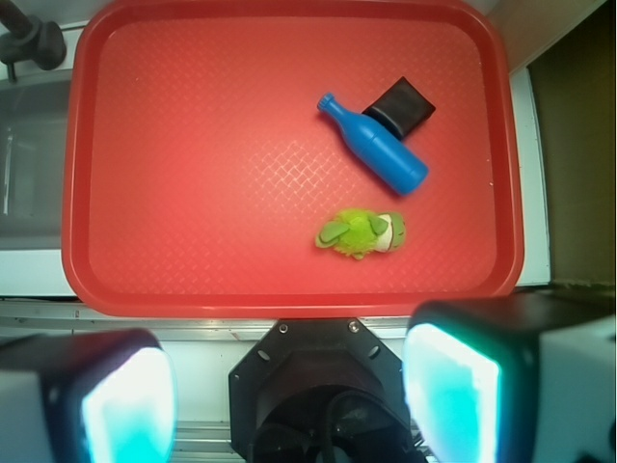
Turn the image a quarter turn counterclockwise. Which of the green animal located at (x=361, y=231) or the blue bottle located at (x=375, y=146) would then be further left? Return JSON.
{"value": "the blue bottle"}
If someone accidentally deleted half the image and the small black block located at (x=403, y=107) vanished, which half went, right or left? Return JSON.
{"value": "right"}
